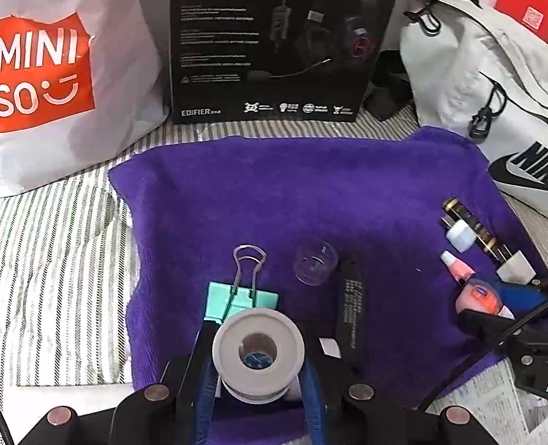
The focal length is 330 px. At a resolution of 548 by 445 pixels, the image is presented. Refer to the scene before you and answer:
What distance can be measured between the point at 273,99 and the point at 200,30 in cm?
10.8

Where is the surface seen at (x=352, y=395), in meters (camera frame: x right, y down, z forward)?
(0.021, 0.044, 0.074)

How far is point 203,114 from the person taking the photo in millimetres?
316

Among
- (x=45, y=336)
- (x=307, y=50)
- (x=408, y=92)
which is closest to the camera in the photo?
(x=45, y=336)

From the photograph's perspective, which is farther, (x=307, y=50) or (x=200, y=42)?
(x=307, y=50)

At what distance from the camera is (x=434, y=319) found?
0.214 m

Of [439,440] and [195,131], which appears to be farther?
[195,131]

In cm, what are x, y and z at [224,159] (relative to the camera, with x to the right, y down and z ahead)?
(-3.8, -5.0, 25.1)

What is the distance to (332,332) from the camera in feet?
0.650

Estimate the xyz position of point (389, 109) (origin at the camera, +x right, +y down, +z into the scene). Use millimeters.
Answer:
(148, -147, 382)

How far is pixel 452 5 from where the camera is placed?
247 mm

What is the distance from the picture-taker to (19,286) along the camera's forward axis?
187mm

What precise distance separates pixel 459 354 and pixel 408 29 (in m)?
0.351

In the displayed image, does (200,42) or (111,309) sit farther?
(200,42)

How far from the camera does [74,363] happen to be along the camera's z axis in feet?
0.539

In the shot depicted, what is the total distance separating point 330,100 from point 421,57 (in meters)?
0.129

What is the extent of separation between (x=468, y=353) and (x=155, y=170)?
0.885 ft

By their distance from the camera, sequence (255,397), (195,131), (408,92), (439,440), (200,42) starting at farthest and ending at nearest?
(408,92)
(195,131)
(200,42)
(255,397)
(439,440)

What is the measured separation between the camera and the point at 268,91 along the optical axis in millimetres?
312

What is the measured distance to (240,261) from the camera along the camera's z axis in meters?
0.222

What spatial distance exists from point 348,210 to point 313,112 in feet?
0.458

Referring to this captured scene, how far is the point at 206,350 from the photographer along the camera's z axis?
0.095m

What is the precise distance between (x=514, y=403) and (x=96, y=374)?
0.313 meters
